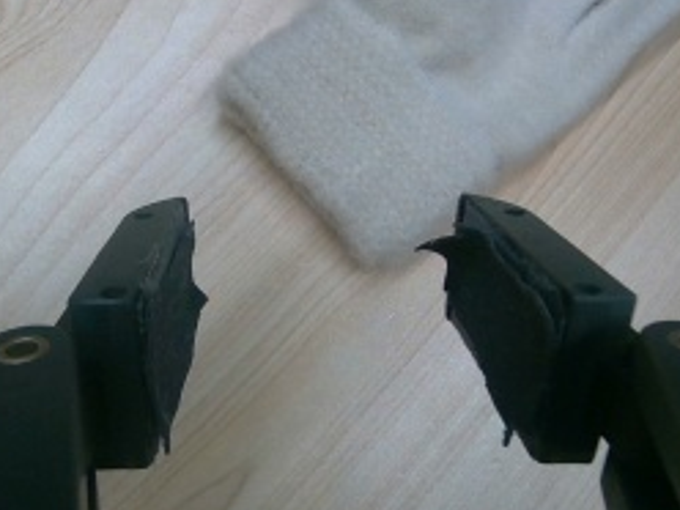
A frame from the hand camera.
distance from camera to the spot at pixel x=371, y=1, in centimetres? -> 17.9cm
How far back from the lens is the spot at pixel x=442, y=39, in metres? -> 0.188m
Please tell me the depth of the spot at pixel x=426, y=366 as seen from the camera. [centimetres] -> 17.6cm
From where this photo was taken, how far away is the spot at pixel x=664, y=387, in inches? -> 2.7in
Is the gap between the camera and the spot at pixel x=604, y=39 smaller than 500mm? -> yes
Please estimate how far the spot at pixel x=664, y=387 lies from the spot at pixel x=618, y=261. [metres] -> 0.136m
